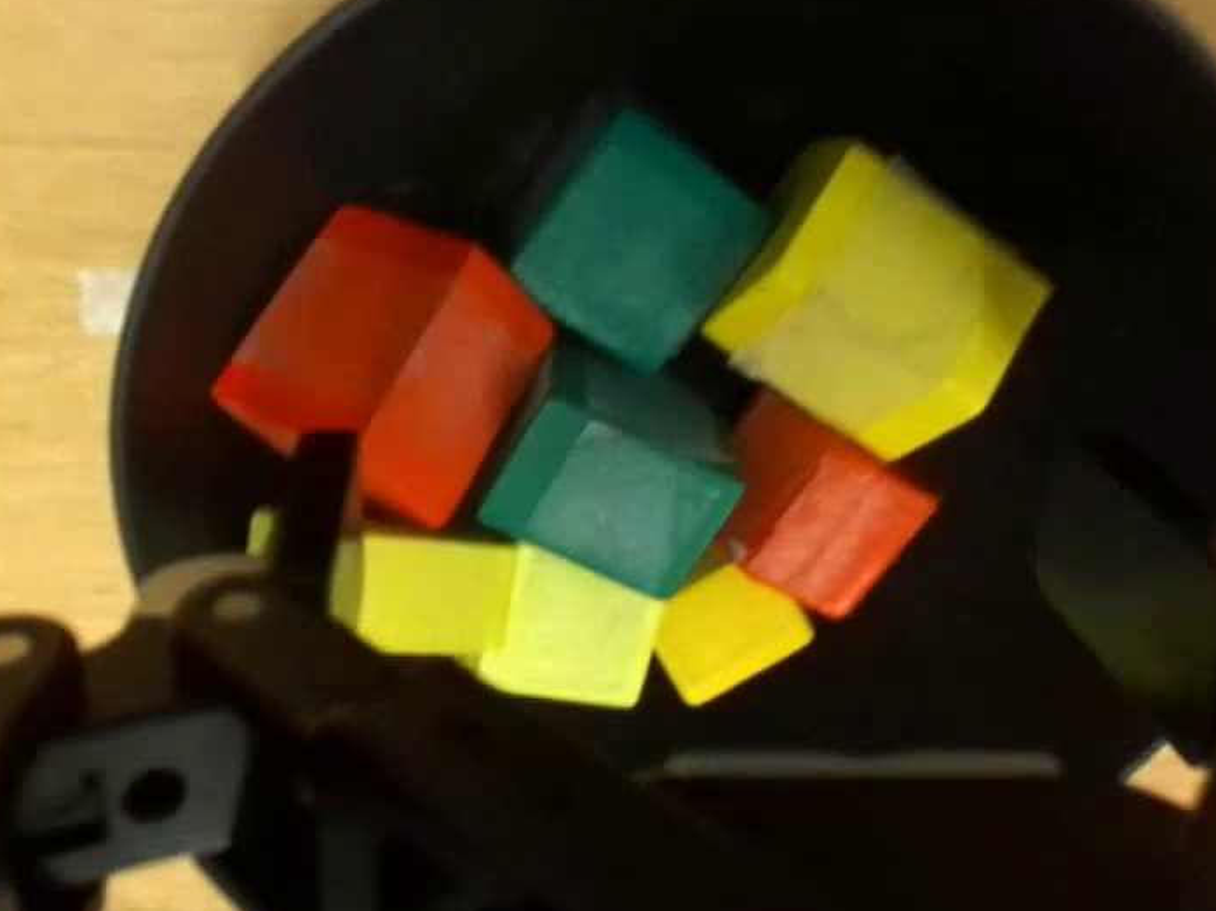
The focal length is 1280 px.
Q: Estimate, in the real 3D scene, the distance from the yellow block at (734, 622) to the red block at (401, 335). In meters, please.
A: 0.080 m.
